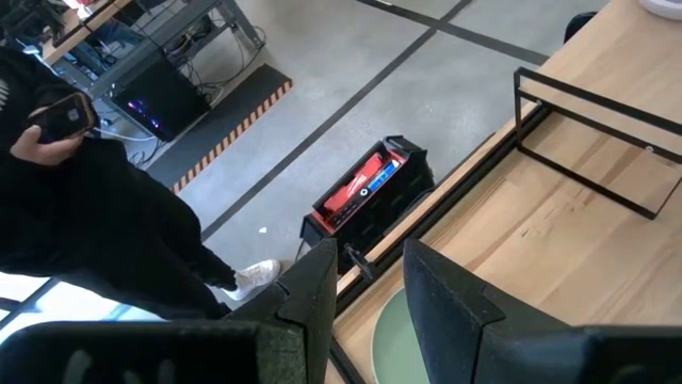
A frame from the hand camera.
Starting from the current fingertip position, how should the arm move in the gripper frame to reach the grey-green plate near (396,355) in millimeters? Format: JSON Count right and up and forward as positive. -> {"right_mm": 65, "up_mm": -327, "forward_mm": 285}
